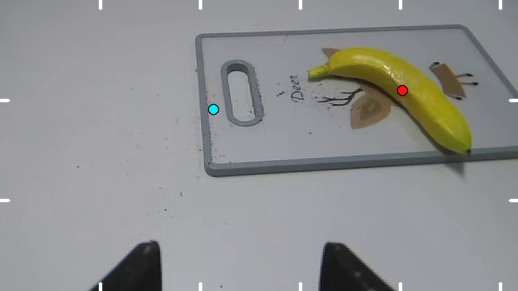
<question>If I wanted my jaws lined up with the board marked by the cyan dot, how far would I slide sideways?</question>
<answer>2.3 cm left</answer>
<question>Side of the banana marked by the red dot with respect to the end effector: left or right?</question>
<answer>right</answer>
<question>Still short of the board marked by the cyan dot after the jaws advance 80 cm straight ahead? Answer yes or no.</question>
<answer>no</answer>
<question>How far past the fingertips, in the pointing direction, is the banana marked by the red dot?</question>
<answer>37.0 cm</answer>
